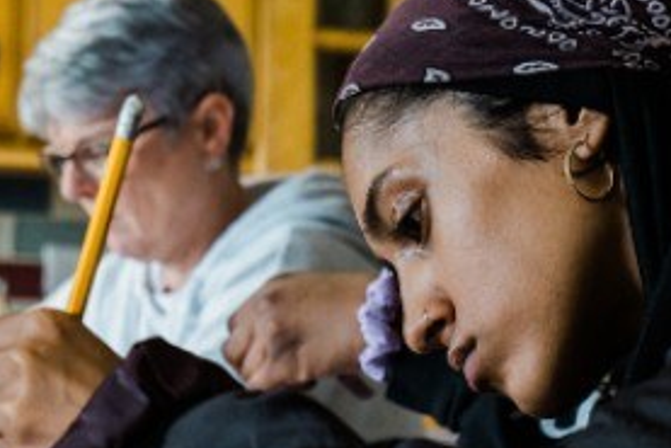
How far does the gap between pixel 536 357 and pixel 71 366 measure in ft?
0.75

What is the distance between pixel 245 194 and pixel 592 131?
1.39m

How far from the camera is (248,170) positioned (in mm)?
4057

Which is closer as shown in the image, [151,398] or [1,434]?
[151,398]

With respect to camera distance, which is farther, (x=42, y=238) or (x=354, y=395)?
(x=42, y=238)

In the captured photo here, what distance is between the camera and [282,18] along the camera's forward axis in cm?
402

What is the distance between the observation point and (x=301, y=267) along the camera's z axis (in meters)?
2.02

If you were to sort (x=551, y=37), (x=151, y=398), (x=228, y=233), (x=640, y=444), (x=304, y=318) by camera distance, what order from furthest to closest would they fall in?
(x=228, y=233)
(x=304, y=318)
(x=551, y=37)
(x=151, y=398)
(x=640, y=444)

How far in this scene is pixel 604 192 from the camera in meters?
0.92

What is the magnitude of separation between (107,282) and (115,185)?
121 cm

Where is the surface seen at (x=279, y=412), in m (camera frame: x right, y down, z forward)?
(-0.02, 0.07, 0.69)

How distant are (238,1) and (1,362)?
316cm

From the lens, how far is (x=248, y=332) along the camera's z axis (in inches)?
67.5

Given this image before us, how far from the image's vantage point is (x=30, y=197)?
4233 mm

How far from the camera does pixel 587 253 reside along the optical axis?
0.94 m

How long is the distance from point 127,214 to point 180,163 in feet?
0.27

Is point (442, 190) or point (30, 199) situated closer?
point (442, 190)

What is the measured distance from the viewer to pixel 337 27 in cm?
408

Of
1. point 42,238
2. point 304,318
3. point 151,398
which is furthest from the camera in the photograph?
point 42,238

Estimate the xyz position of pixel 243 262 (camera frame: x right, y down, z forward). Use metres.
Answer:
(-0.10, 0.04, 2.11)

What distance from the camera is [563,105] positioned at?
900 mm

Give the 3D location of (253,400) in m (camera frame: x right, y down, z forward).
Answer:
(-0.03, 0.06, 0.71)

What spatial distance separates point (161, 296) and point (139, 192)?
189 millimetres
